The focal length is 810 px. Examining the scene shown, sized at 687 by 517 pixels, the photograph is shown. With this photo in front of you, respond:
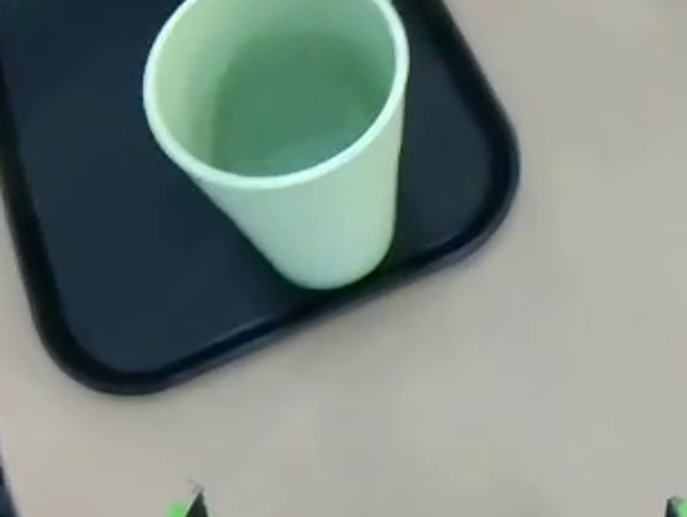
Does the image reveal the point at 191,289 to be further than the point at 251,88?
Yes

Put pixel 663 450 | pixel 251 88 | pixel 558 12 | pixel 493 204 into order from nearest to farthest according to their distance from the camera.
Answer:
pixel 251 88
pixel 663 450
pixel 493 204
pixel 558 12

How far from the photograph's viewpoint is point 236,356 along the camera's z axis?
15.26 inches

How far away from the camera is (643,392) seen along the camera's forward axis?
1.225 ft

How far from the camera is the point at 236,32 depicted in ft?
0.976

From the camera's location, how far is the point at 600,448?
36.8 centimetres

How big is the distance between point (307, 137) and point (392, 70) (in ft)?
0.408

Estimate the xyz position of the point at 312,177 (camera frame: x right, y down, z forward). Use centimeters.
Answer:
(-1.0, -2.5, 24.7)

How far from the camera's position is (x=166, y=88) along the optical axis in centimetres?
27.5

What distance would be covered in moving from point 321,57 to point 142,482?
22.2cm

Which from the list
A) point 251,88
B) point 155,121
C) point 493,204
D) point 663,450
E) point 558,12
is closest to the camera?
point 155,121

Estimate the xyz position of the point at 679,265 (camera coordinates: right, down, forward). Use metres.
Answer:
(0.171, 0.002, 0.390)

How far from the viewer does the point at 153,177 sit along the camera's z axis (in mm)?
431

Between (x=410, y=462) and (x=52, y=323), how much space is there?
19.6 centimetres

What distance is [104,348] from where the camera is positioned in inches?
15.96

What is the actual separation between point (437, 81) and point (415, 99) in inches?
0.64

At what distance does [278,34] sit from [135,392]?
0.188m

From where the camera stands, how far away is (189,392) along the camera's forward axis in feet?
1.302

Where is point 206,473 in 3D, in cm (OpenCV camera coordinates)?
(-6.8, 10.4, 38.4)

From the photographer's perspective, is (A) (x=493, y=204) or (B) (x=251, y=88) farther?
(A) (x=493, y=204)

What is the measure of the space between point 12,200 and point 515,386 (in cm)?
28.7

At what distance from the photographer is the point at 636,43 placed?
1.405 ft

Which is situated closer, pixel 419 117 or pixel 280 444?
pixel 280 444
